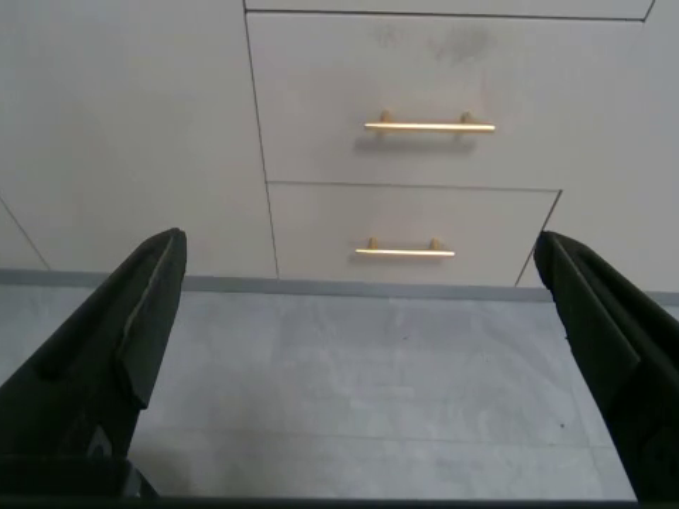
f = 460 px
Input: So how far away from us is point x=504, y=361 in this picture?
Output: 78.9 centimetres
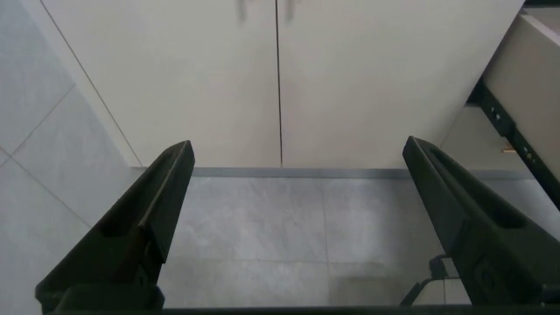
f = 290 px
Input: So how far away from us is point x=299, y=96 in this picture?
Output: 60.8 centimetres
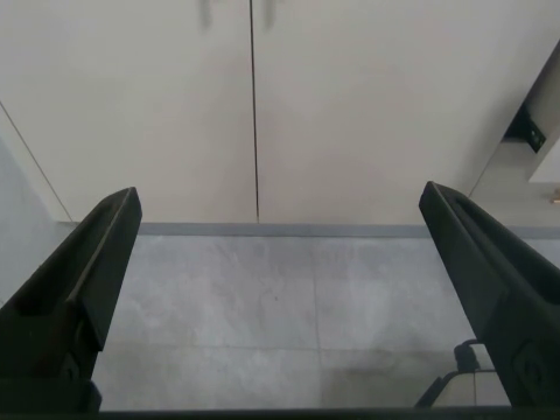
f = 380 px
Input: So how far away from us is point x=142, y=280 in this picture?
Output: 77.5 centimetres
